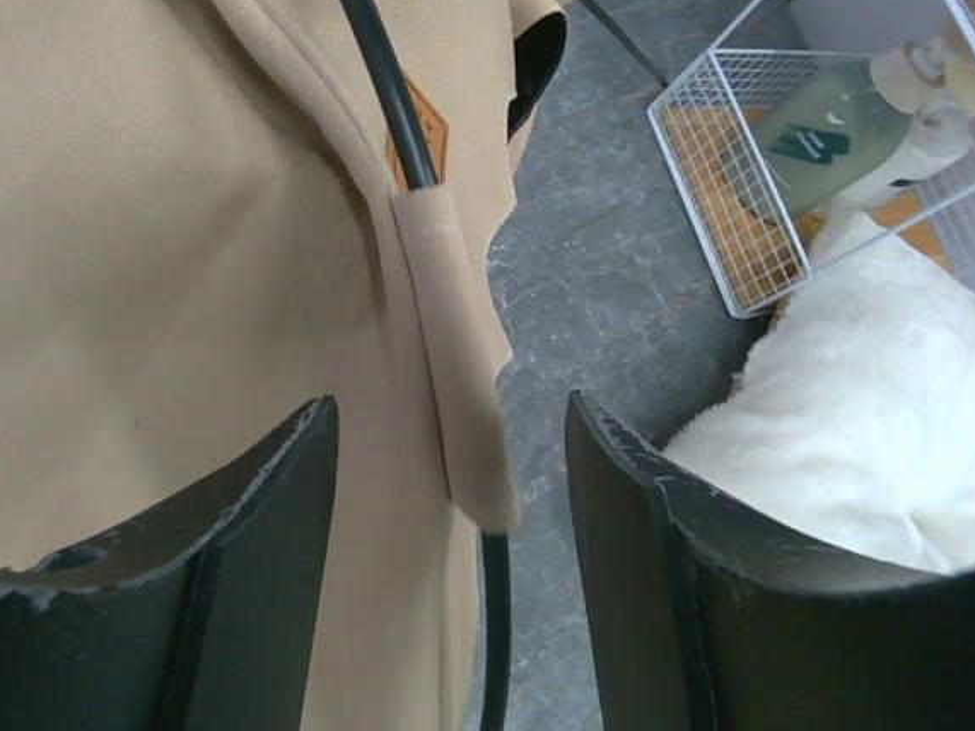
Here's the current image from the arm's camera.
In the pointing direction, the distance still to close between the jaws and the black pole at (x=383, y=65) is 0.04 m.
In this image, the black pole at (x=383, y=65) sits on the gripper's left.
